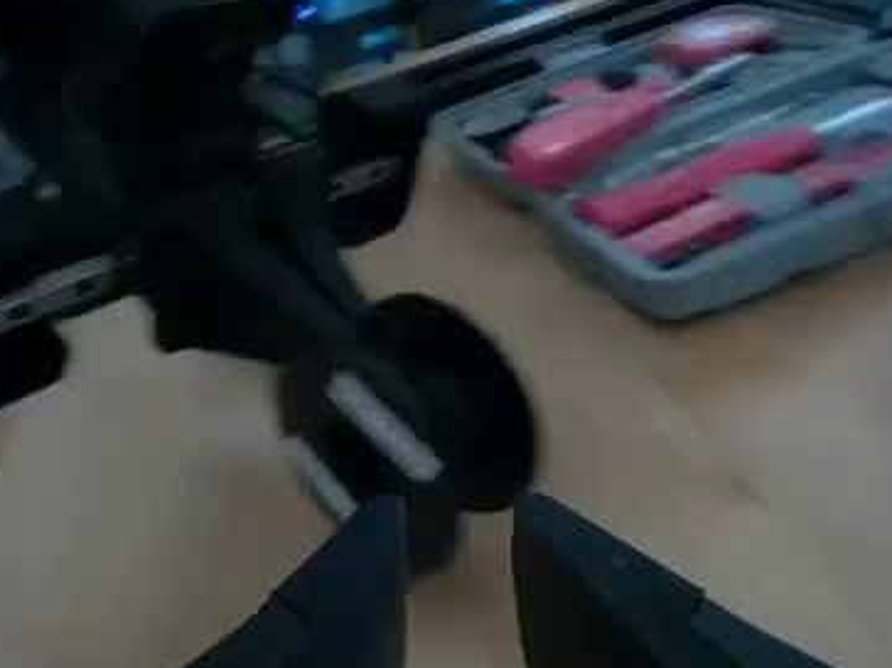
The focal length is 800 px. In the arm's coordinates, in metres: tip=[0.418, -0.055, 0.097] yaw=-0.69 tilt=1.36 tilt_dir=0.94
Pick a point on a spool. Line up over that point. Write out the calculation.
Spool: at (438, 426)
Where the gripper would land: below the image
Gap right in the image: about -0.007 m
Gap up in the image: about 0.080 m
Image right, in the arm's axes = (cos(yaw), sin(yaw)) = (cos(-0.69), sin(-0.69)) = (0.771, -0.637)
Image up, in the arm's axes = (-sin(yaw), cos(yaw)) = (0.637, 0.771)
Move = gap right * image right + gap up * image up = -0.007 * (0.771, -0.637) + 0.080 * (0.637, 0.771) = (0.046, 0.066) m
Target = tip + move = (0.418, -0.055) + (0.046, 0.066) = (0.464, 0.011) m
Length of the move = sqrt(0.046^2 + 0.066^2) = 0.080 m
Lined up already (within 0.02 m)? 0.080 >= 0.02, so no
